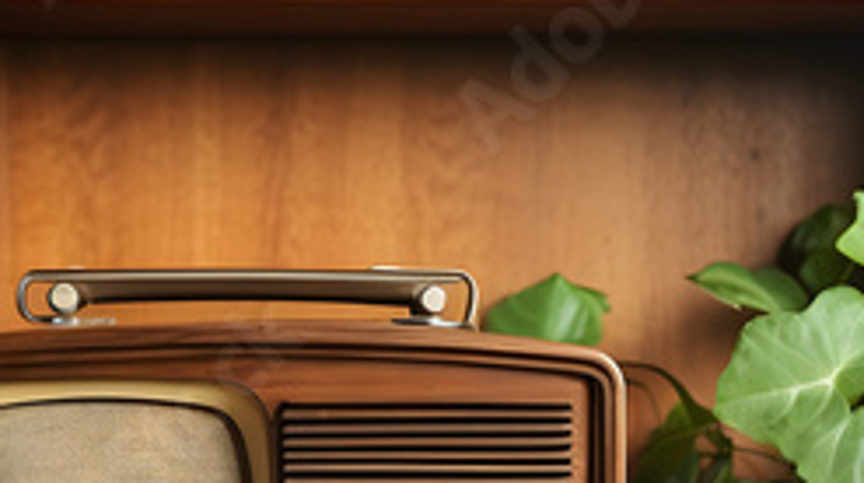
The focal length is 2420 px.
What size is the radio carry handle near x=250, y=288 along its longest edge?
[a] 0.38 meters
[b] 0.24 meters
b
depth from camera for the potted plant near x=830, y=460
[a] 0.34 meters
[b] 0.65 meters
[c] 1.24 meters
c
